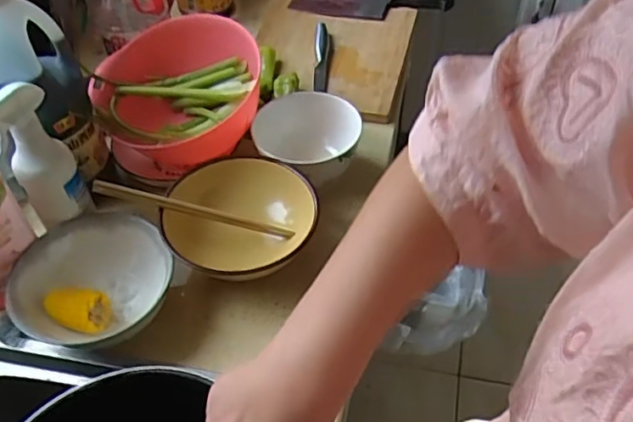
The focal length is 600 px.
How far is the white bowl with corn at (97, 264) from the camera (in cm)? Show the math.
Edges: (8, 278), (172, 278)
True size ~ 18.1 cm
Apparent size = 172 - 8 = 164 px
Distance = focal length * true size / apparent size = 600 * 18.1 / 164 = 66.2 cm
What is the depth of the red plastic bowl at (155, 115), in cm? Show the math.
Edges: (88, 95), (259, 95)
True size ~ 22.8 cm
Apparent size = 259 - 88 = 171 px
Distance = focal length * true size / apparent size = 600 * 22.8 / 171 = 80.0 cm
